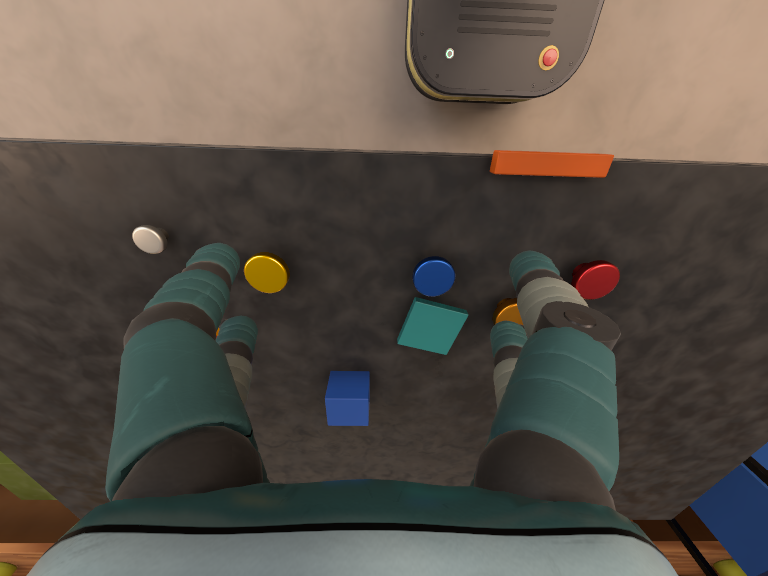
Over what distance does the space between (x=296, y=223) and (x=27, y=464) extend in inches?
35.17

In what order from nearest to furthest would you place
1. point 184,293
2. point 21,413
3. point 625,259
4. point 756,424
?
point 184,293, point 625,259, point 21,413, point 756,424

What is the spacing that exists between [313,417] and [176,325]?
559mm

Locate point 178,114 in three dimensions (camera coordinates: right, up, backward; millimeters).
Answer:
(-693, 585, -924)

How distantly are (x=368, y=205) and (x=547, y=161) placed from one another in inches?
8.21

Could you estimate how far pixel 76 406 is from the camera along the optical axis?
52.8 cm

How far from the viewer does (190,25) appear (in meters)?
0.81

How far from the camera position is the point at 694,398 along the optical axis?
0.54 metres

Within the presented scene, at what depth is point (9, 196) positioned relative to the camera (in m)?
0.33

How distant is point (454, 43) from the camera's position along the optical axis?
2.145 feet

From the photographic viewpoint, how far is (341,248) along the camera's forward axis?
1.223ft

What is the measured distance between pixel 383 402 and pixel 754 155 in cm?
160.9

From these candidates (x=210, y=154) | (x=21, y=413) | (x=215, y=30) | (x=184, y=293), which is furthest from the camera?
(x=215, y=30)

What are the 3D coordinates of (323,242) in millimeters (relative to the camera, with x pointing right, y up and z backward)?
(-81, 61, -368)

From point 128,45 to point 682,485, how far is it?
1994mm

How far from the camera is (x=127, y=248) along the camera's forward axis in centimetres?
36.9

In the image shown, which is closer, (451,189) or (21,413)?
(451,189)

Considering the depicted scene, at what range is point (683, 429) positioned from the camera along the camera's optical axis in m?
0.59

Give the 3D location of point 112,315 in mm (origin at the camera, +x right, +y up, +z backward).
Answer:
(-419, -42, -423)

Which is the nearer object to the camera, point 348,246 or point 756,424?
point 348,246

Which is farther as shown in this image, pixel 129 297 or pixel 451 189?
pixel 129 297

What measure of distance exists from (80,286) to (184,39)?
88.0cm

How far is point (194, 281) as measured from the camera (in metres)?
0.08
